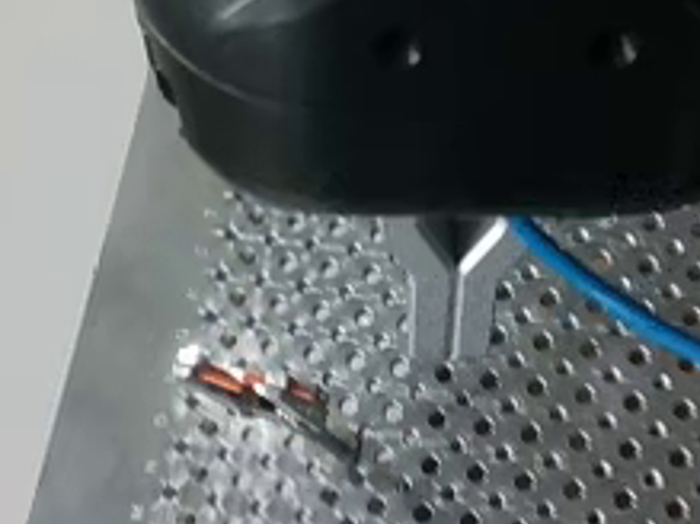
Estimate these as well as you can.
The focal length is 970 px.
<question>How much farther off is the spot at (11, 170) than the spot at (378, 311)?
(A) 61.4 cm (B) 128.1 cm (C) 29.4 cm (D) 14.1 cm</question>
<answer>A</answer>
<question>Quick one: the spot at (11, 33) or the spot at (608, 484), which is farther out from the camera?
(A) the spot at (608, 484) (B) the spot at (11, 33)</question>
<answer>B</answer>
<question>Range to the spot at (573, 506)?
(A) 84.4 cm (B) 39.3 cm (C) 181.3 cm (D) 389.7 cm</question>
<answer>B</answer>
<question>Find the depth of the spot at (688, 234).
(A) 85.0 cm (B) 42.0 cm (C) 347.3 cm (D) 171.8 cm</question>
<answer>B</answer>
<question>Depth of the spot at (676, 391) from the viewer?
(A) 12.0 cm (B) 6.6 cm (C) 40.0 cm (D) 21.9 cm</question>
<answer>C</answer>
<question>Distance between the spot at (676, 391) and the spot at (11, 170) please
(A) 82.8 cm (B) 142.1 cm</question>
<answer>A</answer>
